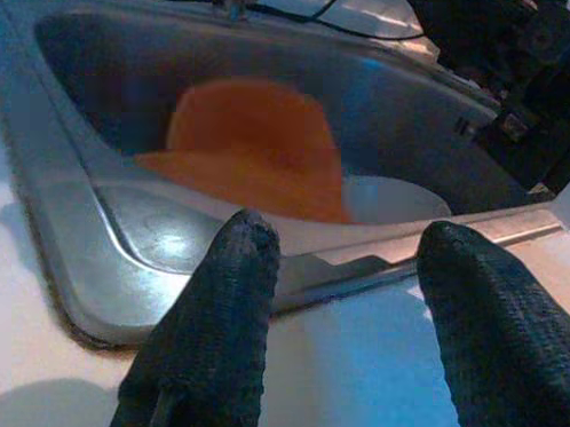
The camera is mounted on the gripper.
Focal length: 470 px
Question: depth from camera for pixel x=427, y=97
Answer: 0.603 meters

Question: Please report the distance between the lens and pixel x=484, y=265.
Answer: 0.076 meters

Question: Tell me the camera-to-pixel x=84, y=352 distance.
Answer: 0.117 meters

